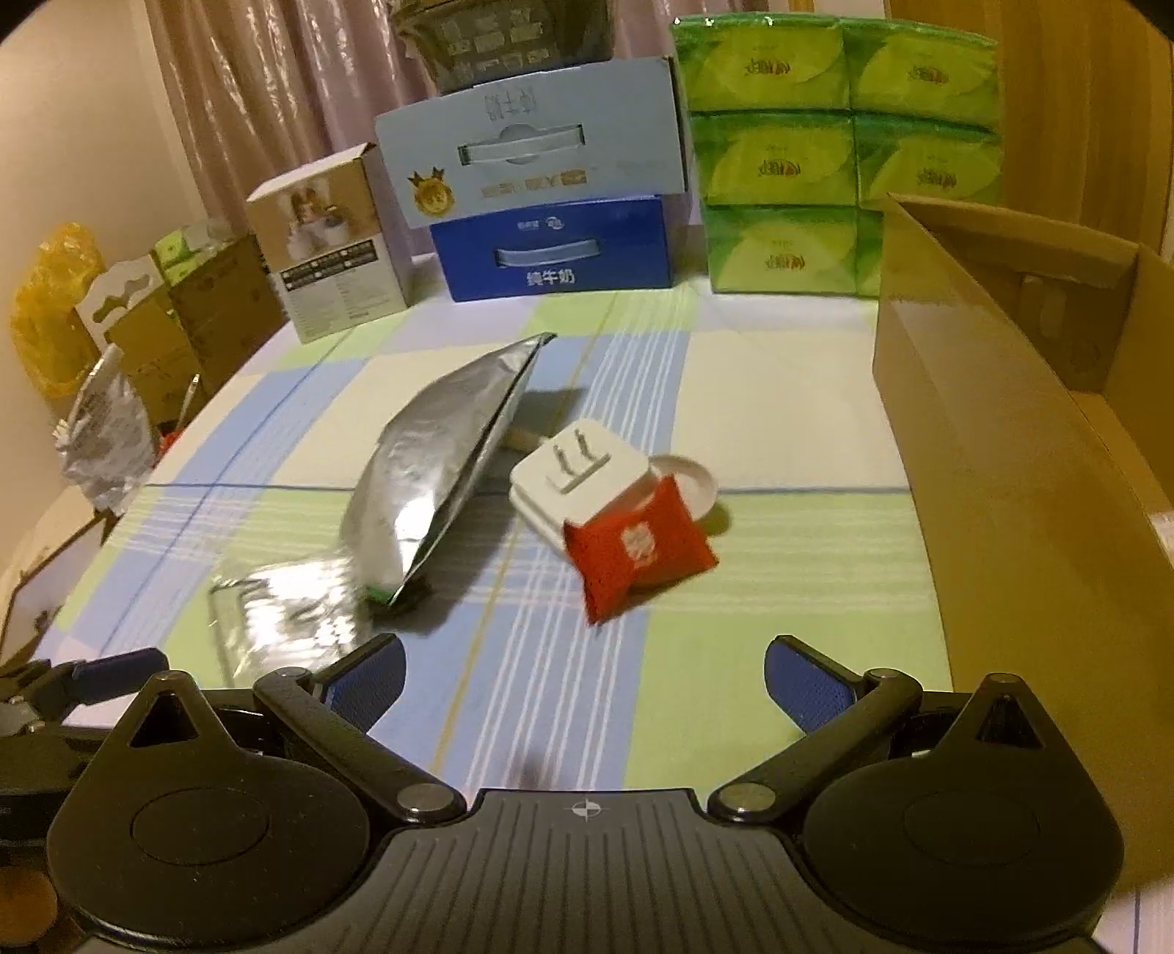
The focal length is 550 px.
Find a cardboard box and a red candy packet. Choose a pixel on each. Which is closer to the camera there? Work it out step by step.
Cardboard box: at (596, 130), depth ≈ 36.9 cm
Red candy packet: at (654, 544), depth ≈ 23.6 cm
Depths: 23.6 < 36.9
Closer to the camera: red candy packet
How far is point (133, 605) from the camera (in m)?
0.292
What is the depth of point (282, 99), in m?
1.067
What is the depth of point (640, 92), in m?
0.337
